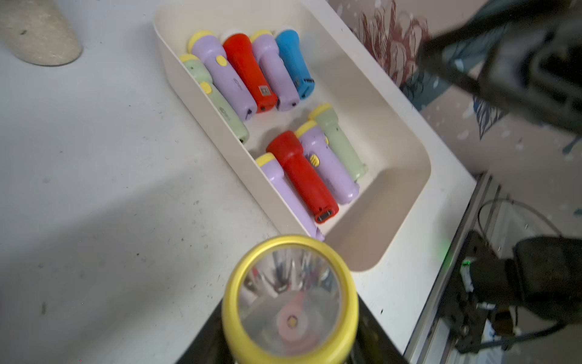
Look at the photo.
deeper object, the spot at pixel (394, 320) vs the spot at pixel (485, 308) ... spot at pixel (485, 308)
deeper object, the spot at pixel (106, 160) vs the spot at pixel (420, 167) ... spot at pixel (420, 167)
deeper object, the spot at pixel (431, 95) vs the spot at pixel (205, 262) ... spot at pixel (431, 95)
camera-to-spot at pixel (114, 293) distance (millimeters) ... 183
